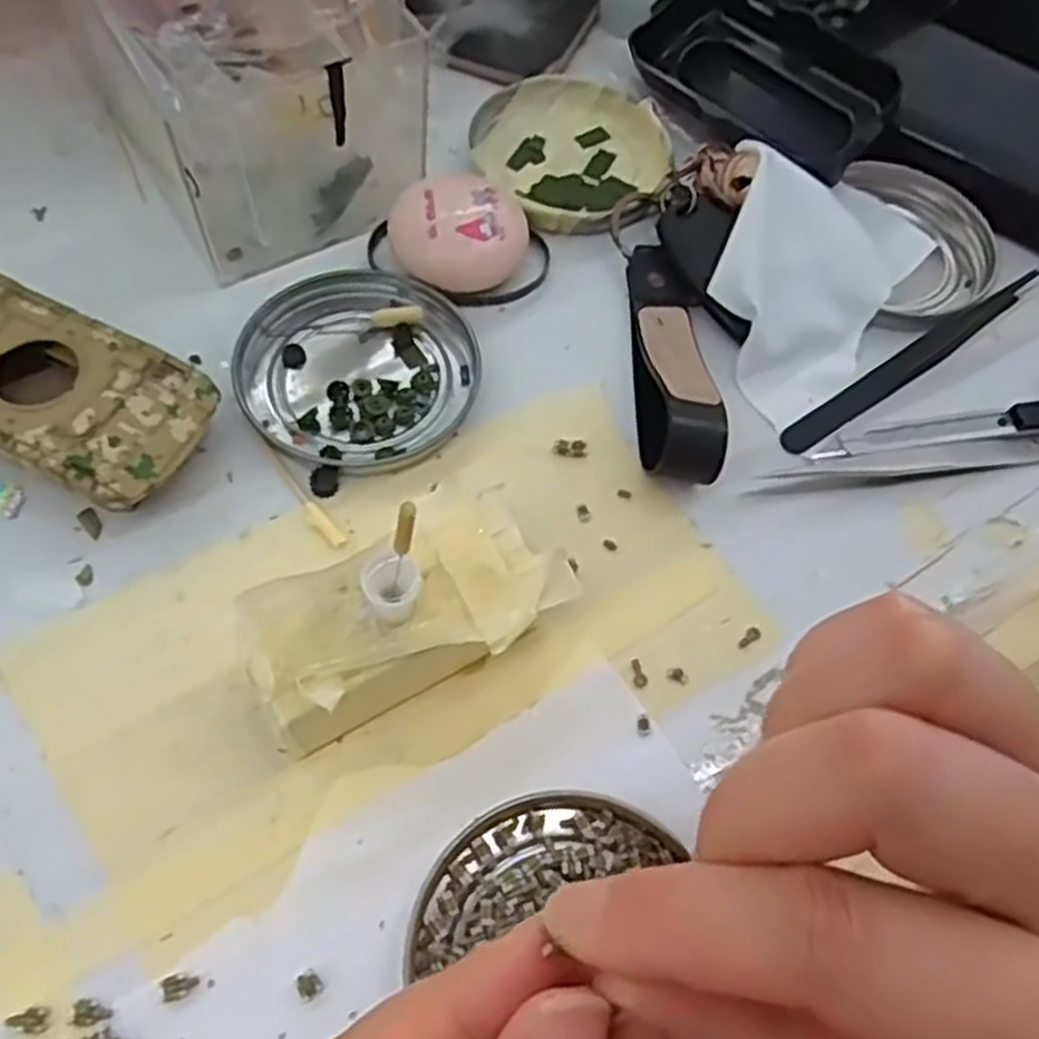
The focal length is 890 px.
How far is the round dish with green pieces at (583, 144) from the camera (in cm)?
35.6
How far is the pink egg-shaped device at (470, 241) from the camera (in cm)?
32.0
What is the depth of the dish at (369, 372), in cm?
30.1
